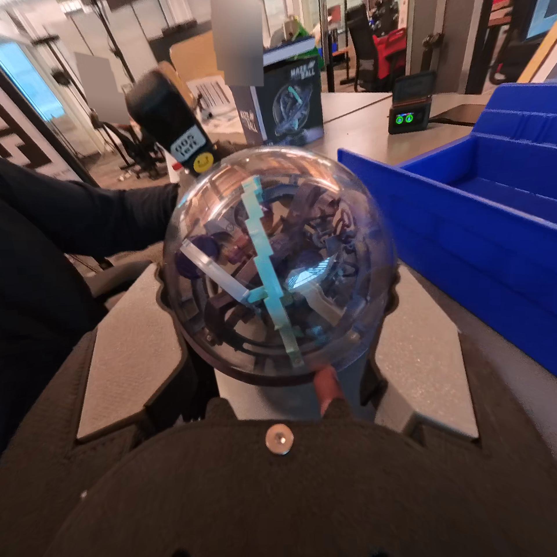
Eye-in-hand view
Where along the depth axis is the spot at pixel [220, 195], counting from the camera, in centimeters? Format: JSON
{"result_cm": 12.2}
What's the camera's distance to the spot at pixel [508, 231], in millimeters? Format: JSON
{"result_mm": 133}
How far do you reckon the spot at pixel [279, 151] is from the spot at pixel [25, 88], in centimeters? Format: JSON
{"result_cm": 764.7}
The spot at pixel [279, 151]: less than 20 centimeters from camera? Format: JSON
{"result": true}
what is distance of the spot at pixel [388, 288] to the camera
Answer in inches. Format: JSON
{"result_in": 4.7}
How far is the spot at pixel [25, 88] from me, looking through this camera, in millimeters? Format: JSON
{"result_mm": 4606}
